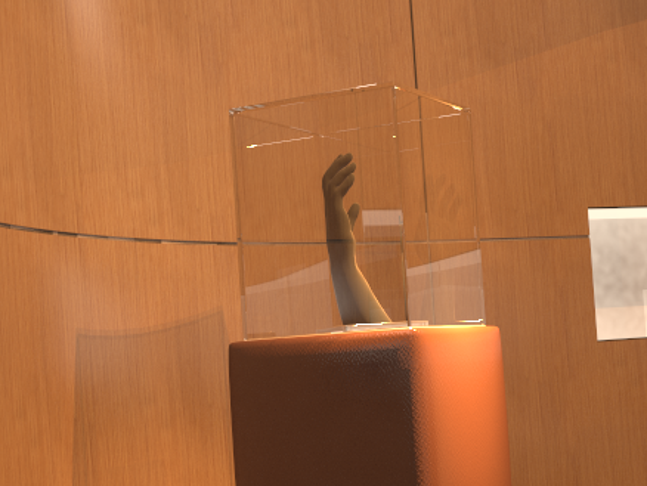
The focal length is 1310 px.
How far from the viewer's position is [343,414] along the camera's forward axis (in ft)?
8.63

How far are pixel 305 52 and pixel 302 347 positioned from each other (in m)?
1.22

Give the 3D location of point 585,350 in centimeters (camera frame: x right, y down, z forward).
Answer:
(79, 32, 390)

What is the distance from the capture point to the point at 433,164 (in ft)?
9.18

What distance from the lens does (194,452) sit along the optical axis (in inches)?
129

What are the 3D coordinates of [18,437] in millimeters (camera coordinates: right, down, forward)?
(-623, 400, 2697)

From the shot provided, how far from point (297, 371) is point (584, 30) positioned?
182cm

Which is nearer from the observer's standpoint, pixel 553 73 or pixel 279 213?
pixel 279 213

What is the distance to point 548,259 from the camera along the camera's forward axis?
3.89 metres

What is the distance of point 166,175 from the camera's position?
3.30 metres

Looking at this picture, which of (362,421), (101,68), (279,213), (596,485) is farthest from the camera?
(596,485)

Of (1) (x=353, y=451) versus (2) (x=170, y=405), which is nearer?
(1) (x=353, y=451)

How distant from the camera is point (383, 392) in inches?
102

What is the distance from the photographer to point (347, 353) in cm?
264

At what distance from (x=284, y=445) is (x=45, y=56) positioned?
3.35 feet

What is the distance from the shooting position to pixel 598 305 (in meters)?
3.93

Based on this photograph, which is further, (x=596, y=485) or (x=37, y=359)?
(x=596, y=485)

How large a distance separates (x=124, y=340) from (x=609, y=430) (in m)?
1.58

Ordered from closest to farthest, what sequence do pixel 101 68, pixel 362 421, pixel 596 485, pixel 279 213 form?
pixel 362 421
pixel 279 213
pixel 101 68
pixel 596 485

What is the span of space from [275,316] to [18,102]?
28.0 inches

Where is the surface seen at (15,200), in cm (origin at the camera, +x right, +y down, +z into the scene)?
(-64, -9, 278)

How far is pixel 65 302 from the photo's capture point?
9.63 ft

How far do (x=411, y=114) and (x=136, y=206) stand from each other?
2.68 feet
